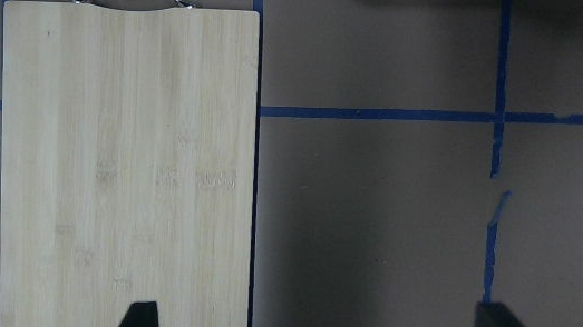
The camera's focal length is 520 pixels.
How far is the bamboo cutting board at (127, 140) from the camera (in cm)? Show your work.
True size: about 29.5 cm
Opposite edges: (122, 316), (132, 12)
Apparent size = sqrt((132 - 122)^2 + (316 - 12)^2) = 304 px
Distance = focal length * true size / apparent size = 520 * 29.5 / 304 = 50.5 cm
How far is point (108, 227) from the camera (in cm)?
50.2
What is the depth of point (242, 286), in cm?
50.8
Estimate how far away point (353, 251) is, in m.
0.515
